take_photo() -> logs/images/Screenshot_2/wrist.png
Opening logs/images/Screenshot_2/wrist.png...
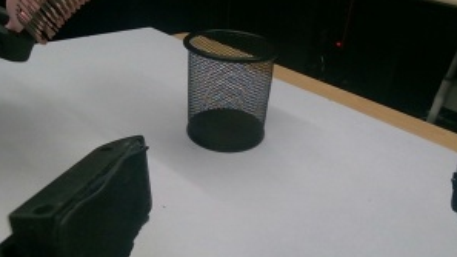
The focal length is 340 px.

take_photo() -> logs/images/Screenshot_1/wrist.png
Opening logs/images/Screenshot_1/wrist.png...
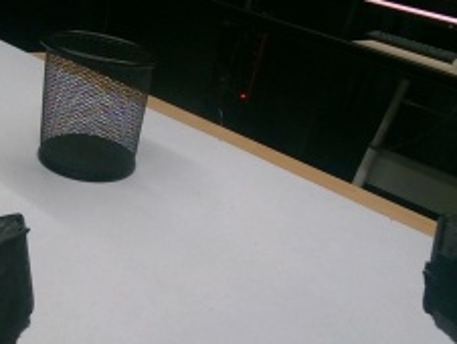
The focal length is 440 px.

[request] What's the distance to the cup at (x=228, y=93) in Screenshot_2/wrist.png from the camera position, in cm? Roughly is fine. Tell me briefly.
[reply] Depth: 30 centimeters.
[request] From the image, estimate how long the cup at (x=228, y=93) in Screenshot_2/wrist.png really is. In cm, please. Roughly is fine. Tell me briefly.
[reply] Approximately 13 centimeters.
